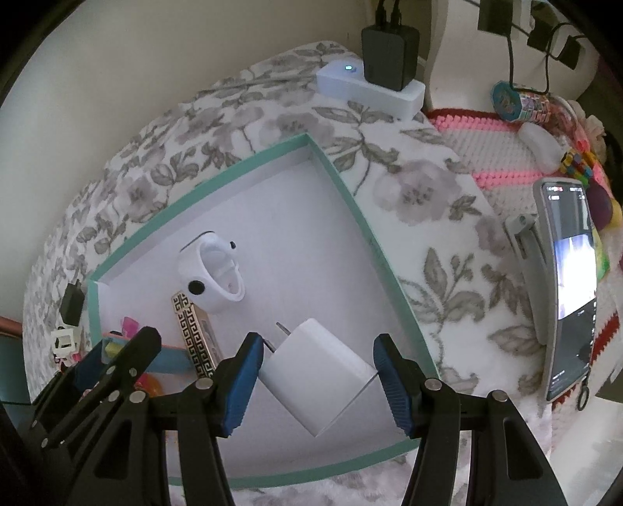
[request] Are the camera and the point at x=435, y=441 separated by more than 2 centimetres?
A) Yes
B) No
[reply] A
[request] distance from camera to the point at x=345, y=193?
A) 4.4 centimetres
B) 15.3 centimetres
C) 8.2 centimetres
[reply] B
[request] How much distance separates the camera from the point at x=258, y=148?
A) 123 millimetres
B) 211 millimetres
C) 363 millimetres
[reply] B
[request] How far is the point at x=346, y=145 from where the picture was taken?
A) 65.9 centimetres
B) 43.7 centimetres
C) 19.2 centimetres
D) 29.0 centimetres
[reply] C
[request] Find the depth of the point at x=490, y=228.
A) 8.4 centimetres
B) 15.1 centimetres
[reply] B
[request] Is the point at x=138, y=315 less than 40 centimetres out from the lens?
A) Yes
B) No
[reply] A
